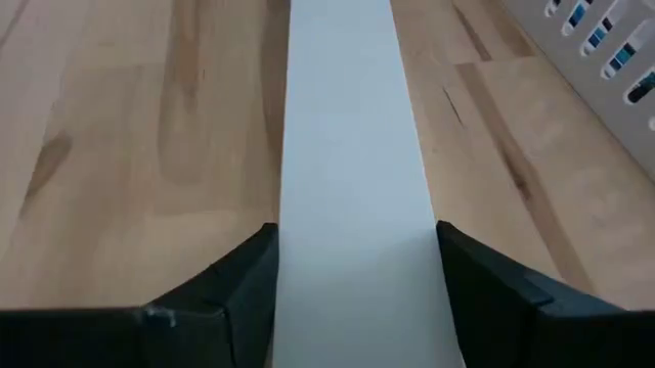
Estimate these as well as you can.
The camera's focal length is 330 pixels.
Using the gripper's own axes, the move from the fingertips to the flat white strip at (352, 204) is 3 millimetres left, 15 millimetres up and 4 millimetres back.
